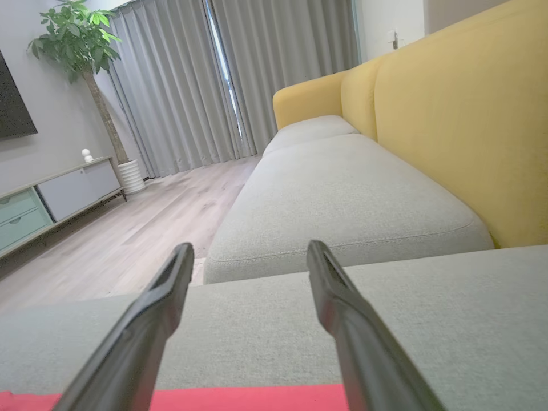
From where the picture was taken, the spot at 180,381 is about 25 cm away.
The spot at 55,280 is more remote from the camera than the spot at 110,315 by 103 cm.
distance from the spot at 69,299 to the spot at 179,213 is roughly 99 cm
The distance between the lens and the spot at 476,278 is 33 cm.
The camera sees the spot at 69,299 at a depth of 119 cm.
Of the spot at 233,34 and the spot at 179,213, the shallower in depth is the spot at 179,213.
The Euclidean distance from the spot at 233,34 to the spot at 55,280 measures 304 cm.
